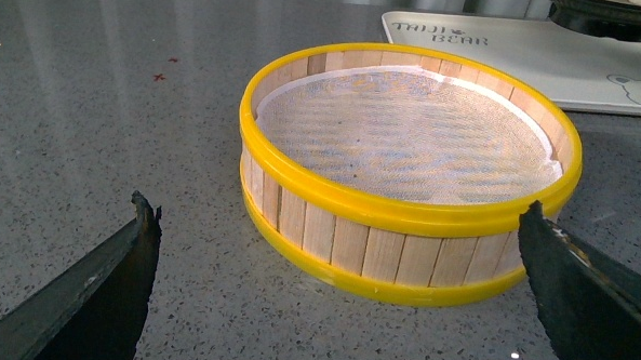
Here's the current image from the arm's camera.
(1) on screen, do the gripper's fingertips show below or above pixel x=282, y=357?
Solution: Above
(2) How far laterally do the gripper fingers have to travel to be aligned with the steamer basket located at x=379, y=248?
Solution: Right: 33 mm
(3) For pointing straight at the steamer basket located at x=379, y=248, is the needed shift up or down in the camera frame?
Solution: Down
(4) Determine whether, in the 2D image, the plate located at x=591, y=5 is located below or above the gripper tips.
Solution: Above
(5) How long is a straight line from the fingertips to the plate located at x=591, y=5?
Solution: 411 mm
